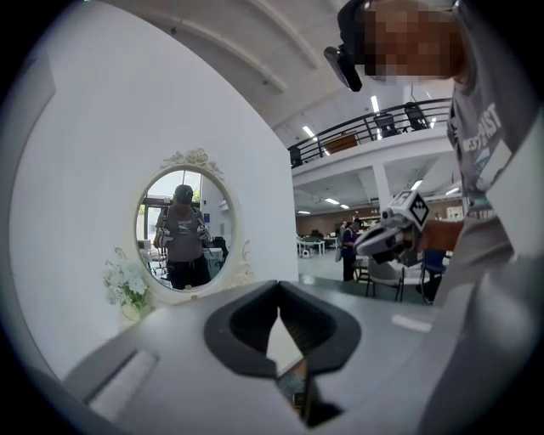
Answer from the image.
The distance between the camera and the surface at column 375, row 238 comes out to 24.4 centimetres.
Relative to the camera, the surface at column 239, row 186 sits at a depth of 80.7 centimetres.
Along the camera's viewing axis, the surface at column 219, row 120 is 71.3 centimetres out.
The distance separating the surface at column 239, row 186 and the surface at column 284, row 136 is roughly 552.7 centimetres.
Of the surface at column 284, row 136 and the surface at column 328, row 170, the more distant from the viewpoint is the surface at column 284, row 136.
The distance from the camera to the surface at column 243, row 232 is 79.0 centimetres.
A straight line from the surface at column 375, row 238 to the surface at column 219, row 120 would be 104.5 centimetres long.
